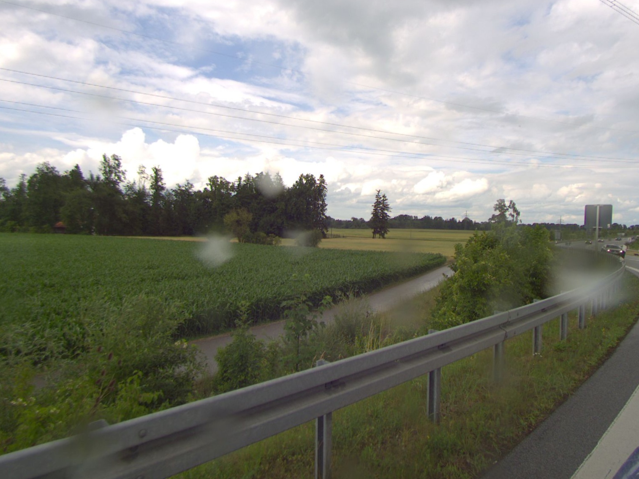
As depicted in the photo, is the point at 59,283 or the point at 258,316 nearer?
the point at 258,316

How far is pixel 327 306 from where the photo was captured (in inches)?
1152

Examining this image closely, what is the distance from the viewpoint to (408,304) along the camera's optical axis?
29873 mm

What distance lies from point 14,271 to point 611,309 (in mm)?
41839

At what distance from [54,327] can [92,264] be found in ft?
84.7

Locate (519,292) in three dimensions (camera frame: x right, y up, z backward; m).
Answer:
(5.60, -1.42, -11.75)

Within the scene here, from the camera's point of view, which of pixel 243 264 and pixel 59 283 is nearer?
pixel 59 283

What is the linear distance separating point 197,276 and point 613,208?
30.8 meters

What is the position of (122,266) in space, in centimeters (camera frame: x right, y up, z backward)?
(-1900, -256, -4034)

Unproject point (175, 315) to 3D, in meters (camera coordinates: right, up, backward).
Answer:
(-7.12, -3.64, -20.79)

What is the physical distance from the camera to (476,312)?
1139 centimetres

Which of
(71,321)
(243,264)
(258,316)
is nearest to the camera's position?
(71,321)

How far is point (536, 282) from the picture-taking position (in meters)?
13.3

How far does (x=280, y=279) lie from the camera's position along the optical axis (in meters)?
32.6

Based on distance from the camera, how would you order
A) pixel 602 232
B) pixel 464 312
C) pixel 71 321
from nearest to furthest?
pixel 464 312 → pixel 602 232 → pixel 71 321

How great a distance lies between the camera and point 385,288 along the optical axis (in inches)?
1499

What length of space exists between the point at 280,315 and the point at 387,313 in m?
6.68

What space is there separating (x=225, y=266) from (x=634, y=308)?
129 feet

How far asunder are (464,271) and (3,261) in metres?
49.9

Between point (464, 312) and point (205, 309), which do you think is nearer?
point (464, 312)

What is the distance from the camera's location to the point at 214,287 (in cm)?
2777

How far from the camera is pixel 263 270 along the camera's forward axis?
127 feet

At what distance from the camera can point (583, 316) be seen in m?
7.49
